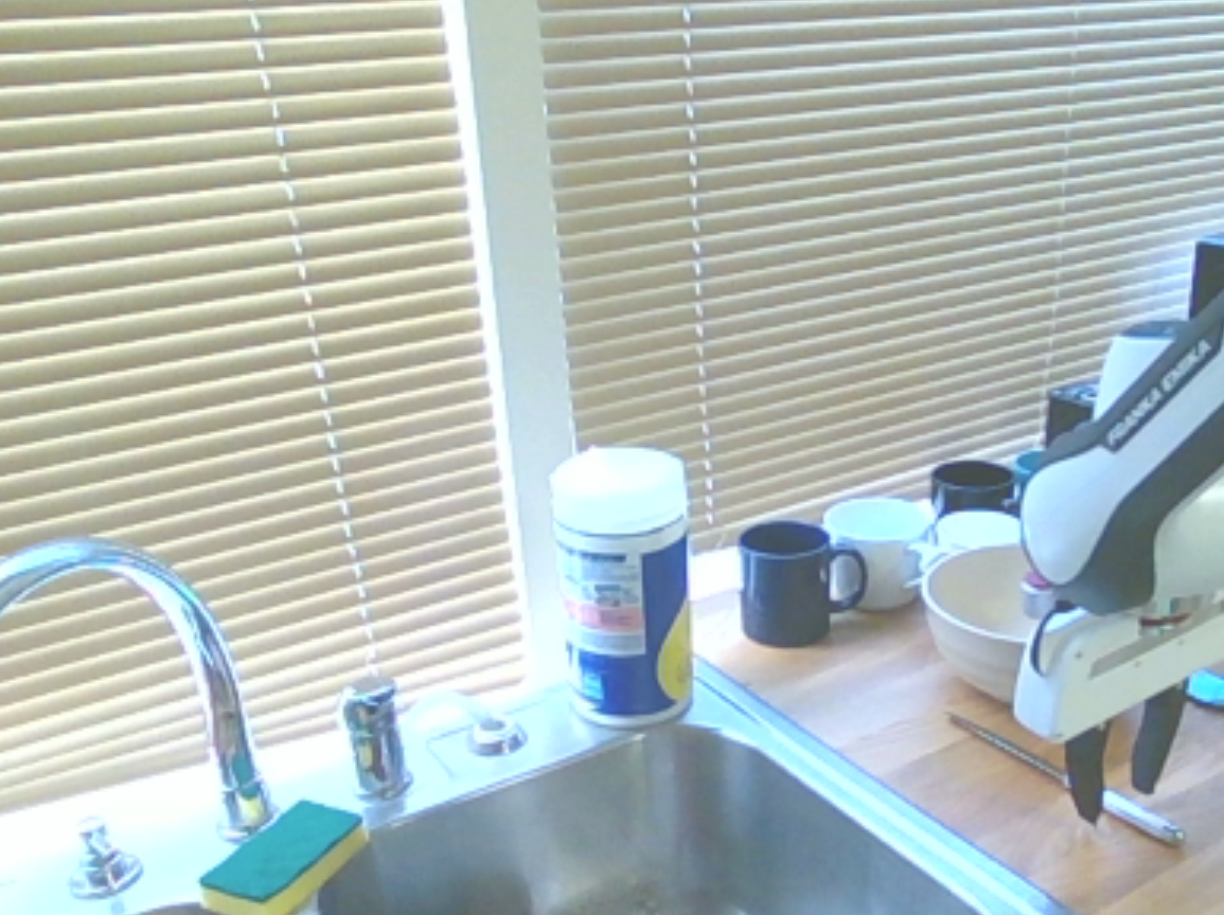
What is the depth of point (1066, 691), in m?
0.78
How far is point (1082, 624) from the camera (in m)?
0.79
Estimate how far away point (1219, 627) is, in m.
0.85
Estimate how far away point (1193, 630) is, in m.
0.84
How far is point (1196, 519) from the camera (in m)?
0.64
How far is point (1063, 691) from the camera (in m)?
0.78
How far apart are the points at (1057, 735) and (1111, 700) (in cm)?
5.0
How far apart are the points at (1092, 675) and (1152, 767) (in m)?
0.15
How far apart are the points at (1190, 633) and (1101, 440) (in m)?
0.27
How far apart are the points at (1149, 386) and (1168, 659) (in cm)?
30.0
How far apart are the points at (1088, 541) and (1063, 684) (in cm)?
16.2
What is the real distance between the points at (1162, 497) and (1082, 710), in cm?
23.7
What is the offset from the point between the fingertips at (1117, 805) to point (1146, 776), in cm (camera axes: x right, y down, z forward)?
2.5, -1.8, 1.2
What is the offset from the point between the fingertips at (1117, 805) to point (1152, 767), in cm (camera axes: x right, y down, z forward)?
2.6, -2.6, 0.4
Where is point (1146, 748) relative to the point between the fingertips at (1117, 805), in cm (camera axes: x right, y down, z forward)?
2.2, -4.0, 0.4
